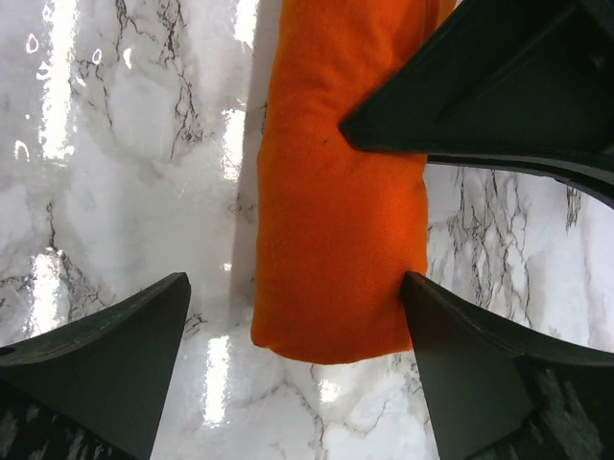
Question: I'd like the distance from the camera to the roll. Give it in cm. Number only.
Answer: 14.2

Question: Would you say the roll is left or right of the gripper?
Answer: right

